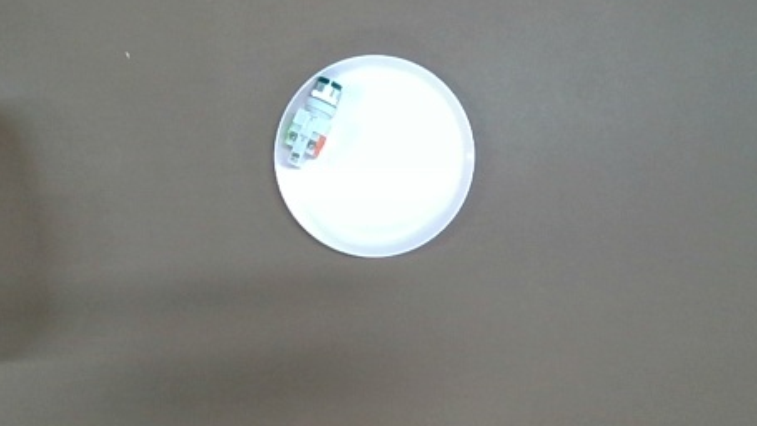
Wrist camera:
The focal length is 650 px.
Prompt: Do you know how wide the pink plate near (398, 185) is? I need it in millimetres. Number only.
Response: 186

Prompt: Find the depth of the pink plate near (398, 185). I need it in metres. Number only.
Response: 0.609

